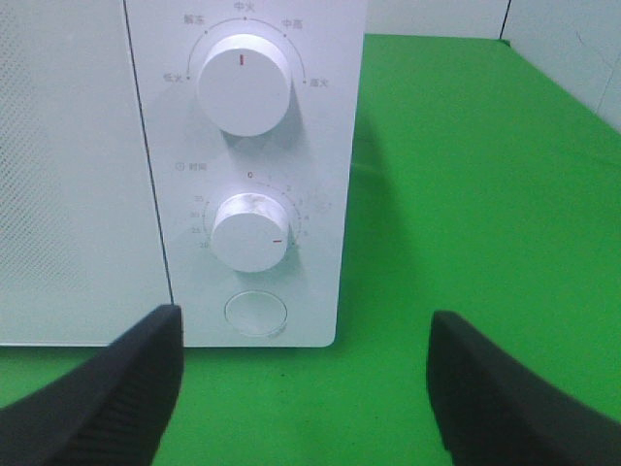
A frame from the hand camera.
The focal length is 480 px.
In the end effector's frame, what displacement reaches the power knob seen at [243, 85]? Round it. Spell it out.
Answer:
left: one inch, up: two inches, forward: four inches
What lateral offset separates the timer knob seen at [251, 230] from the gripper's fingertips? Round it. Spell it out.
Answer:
left: one inch
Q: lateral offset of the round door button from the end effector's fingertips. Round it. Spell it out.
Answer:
left: one inch
